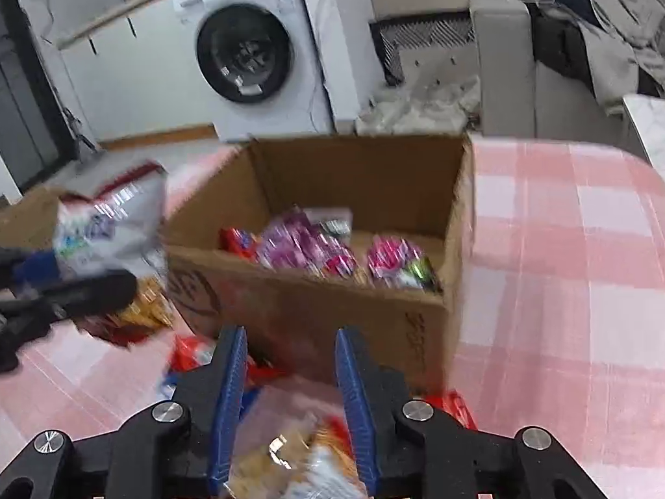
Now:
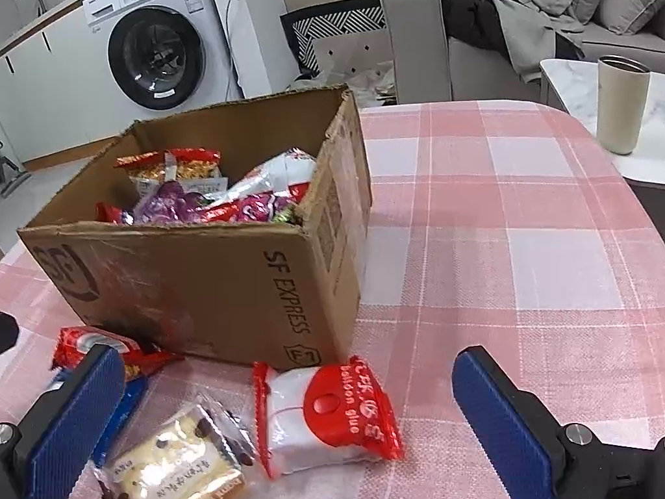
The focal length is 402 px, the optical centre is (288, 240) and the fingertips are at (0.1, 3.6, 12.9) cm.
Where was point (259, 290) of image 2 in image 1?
[395, 334]
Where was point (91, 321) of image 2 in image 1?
[203, 332]
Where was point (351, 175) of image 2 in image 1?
[467, 227]
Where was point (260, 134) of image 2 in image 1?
[383, 175]
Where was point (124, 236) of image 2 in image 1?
[267, 277]
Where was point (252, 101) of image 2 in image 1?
[373, 136]
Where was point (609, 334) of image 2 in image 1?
[662, 393]
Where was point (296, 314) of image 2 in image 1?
[417, 360]
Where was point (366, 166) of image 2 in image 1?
[474, 213]
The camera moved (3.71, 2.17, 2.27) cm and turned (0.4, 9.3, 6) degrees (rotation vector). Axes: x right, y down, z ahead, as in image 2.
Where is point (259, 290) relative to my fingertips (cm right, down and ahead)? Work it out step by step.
Same point in image 1: (395, 334)
Lens distortion: small
With the camera's turn undone = (395, 334) rotated by (-0.4, -9.3, -6) degrees = (337, 326)
Parallax in x = 337 - 259 = 78 px
Pixels from centre = 337 - 288 = 49 px
Depth = (focal length * move right - pixels from centre * move ahead) / parallax = (402 * 3.71 - 49 * 2.27) / 78 = (1491.42 - 111.23) / 78 = 1380.19 / 78 = 17.7 cm
Right of the camera = (x - centre x) * depth / focal length = (259 - 288) * 17.7 / 402 = -1.3 cm
Down from the camera = (y - centre y) * depth / focal length = (290 - 240) * 17.7 / 402 = 2.2 cm
From the fingertips = (right, down, depth) - fingertips = (-1.3, 2.2, 17.7) - (0.1, 3.6, 12.9) = (-1.4, -1.4, 4.8) cm
If I closed now, would that point be between the fingertips? no
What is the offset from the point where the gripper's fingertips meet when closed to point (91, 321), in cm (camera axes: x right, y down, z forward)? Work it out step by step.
Same point in image 1: (203, 332)
Lens distortion: too large to triangulate
Estimated depth: about 26.9 cm
Right of the camera: about -14.7 cm
Down from the camera: about 6.1 cm
From the fingertips = (right, down, depth) - fingertips = (-14.7, 6.1, 26.9) - (0.1, 3.6, 12.9) = (-14.8, 2.5, 14.0) cm
If I closed now, would that point be between the fingertips? no
